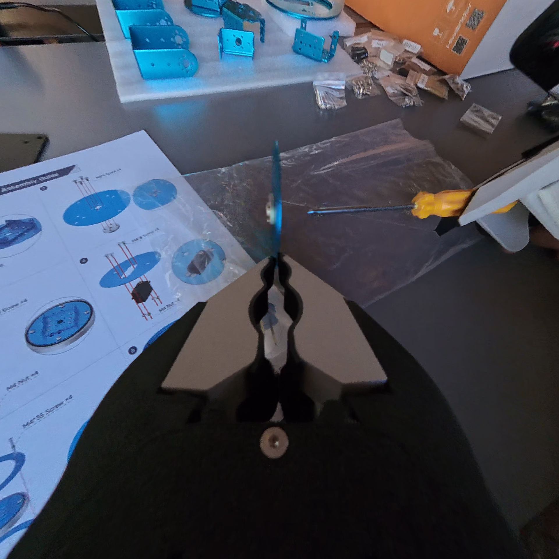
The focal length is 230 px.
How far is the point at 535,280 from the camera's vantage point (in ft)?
0.658

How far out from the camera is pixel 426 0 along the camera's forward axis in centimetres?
33.0

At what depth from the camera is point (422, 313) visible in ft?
0.586

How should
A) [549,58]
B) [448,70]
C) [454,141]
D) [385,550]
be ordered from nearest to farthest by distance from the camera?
1. [385,550]
2. [549,58]
3. [454,141]
4. [448,70]

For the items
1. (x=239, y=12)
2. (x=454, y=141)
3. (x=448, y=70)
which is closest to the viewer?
(x=454, y=141)

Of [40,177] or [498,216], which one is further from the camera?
[40,177]

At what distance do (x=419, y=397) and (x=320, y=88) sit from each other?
0.354 meters

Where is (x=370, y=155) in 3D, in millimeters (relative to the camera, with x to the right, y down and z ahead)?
(98, -134, 253)

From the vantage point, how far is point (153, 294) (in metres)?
0.166

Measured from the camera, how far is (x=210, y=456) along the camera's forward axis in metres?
0.048

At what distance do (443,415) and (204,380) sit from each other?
0.206 feet

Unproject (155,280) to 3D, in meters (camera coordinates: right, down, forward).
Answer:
(-0.090, 0.001, 0.170)

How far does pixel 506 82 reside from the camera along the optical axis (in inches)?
14.03

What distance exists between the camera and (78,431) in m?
0.127

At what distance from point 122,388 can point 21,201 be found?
224 mm

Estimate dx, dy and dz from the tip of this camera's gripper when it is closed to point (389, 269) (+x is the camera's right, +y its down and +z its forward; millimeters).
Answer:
(91, 6, 40)

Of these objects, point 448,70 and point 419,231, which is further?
point 448,70

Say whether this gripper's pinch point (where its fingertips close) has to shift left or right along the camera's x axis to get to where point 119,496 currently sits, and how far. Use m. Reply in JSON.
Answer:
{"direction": "left", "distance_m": 0.029}

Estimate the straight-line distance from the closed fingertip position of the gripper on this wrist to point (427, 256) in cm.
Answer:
13.7

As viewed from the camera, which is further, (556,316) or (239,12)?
(239,12)

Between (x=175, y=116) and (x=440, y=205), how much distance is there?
26.9 cm

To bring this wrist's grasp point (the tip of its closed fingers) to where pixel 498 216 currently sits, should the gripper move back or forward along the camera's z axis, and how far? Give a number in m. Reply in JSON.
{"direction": "forward", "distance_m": 0.027}

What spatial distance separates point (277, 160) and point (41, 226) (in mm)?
185

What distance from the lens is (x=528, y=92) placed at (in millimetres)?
349

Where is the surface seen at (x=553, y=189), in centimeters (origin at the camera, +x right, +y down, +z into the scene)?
(16.3, -5.4, 13.9)

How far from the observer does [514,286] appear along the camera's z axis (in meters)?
0.197

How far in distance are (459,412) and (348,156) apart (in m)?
0.240
